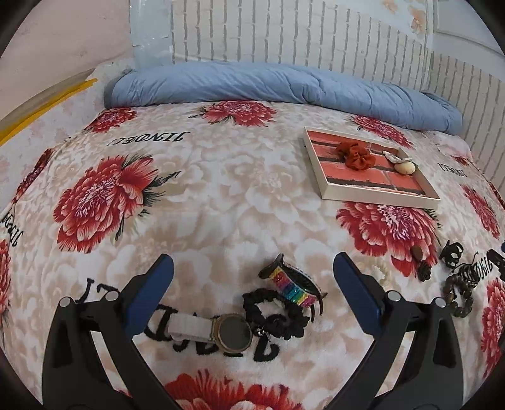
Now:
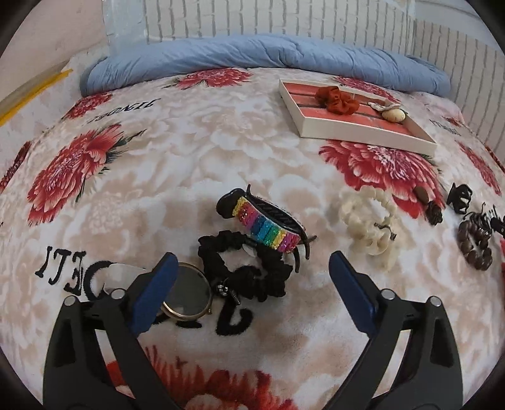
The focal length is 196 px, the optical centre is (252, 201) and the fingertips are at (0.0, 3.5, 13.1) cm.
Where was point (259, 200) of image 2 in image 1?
[289, 268]
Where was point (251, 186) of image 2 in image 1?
[284, 254]
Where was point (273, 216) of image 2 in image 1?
[299, 282]
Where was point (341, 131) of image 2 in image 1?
[356, 195]
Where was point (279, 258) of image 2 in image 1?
[300, 312]
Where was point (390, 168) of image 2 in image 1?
[394, 229]
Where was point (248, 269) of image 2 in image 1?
[278, 317]
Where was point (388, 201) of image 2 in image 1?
[385, 266]
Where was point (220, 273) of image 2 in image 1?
[258, 320]
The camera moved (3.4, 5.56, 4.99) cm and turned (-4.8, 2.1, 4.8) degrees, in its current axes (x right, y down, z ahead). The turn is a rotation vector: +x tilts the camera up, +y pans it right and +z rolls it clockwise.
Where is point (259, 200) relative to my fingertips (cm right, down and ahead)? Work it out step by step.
Same point in image 1: (289, 268)
Lens distortion: too large to triangulate
Estimated depth ≈ 16.5 cm
Right of the camera = (x − centre x) × depth ÷ focal length = (259 − 252) × 16.5 ÷ 196 = 0.6 cm
Down from the camera = (y − centre y) × depth ÷ focal length = (200 − 201) × 16.5 ÷ 196 = -0.1 cm
Offset = (right, down, depth) − fingertips = (0.6, -0.1, 16.5) − (0.0, 3.5, 13.1) = (0.6, -3.6, 3.4) cm
Between the fingers? no
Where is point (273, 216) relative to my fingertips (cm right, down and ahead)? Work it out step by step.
Same point in image 1: (299, 282)
Lens distortion: too large to triangulate
Estimated depth ≈ 15.4 cm
Right of the camera = (x − centre x) × depth ÷ focal length = (273 − 252) × 15.4 ÷ 196 = 1.7 cm
Down from the camera = (y − centre y) × depth ÷ focal length = (216 − 201) × 15.4 ÷ 196 = 1.2 cm
Offset = (right, down, depth) − fingertips = (1.7, 1.2, 15.4) − (0.0, 3.5, 13.1) = (1.7, -2.3, 2.3) cm
Between the fingers? no
